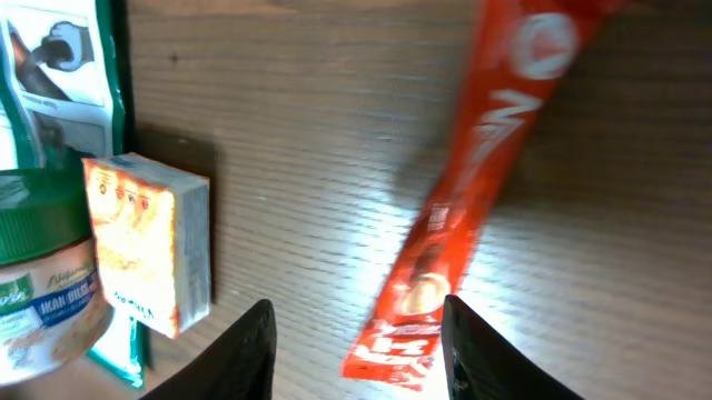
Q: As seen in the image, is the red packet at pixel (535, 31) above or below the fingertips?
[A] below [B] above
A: B
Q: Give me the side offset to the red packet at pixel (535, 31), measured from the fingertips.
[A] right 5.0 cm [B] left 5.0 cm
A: A
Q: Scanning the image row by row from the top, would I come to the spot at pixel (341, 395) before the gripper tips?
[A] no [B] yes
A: A
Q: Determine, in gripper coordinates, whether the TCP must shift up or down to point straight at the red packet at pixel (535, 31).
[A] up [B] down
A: A
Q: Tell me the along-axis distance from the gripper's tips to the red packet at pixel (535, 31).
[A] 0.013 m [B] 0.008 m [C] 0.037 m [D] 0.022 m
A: C
